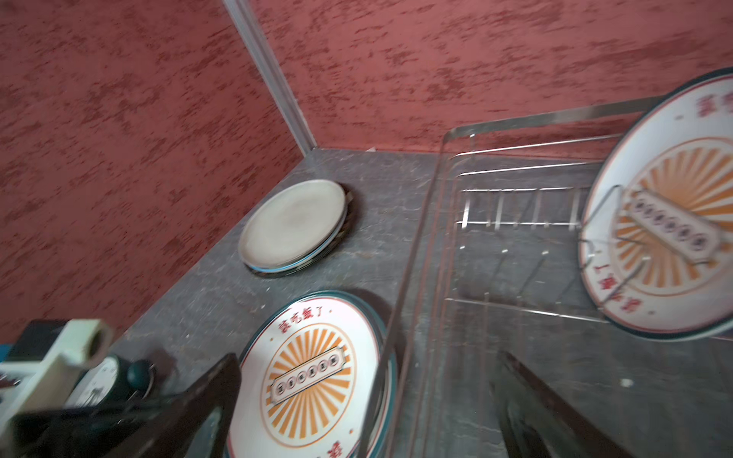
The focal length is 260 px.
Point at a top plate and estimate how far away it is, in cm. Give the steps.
Location: (657, 233)
Opposite edges: (656, 107), (656, 338)
Size in pixels = 338 − 107 = 231 px
Physical size ≈ 17.8 cm
Distance = focal length × physical size / size in pixels = 260 × 17.8 / 231 = 20.0 cm
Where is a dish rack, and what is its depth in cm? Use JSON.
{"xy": [492, 291], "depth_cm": 29.6}
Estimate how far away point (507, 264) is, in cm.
31.1
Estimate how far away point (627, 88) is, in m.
0.321
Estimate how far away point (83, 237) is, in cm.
45.4
